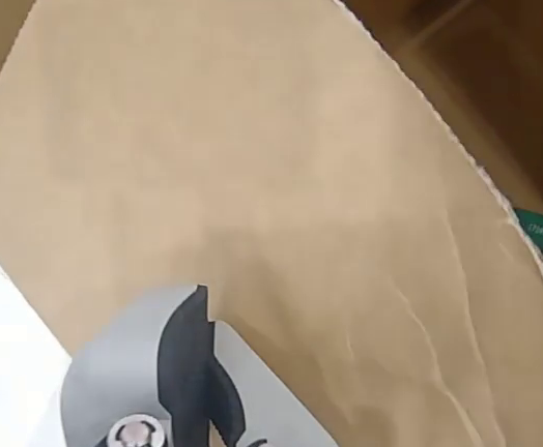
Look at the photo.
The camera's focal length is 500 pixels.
Prompt: Does the camera see point [76, 195] from a shorter distance than point [0, 408]? (yes/no)
Response: yes

Prompt: I'm checking: point [25, 125] further than 0.097 m from the camera? (yes/no)
Response: yes

Prompt: distance from point [25, 79] to point [0, 408], in m? Roughly is fine. Just the number.
Response: 0.24

Prompt: How far away from the viewer does point [413, 32] sit, in m? Roughly is fine. Just the number.
Response: 0.35

